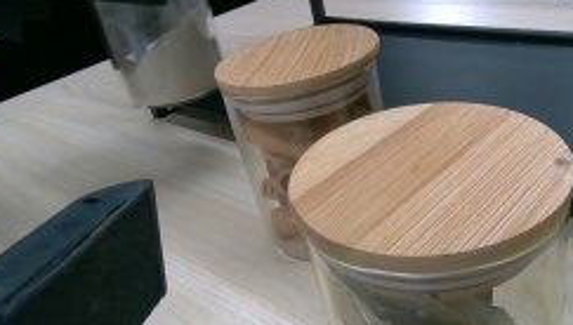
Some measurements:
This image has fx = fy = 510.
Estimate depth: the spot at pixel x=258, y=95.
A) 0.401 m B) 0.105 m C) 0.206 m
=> C)
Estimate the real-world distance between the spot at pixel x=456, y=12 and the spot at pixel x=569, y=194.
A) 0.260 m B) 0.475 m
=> B)
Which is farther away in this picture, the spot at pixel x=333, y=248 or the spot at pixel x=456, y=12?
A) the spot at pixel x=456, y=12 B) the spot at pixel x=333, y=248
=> A)
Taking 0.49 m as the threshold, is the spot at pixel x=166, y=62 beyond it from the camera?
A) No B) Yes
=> A)
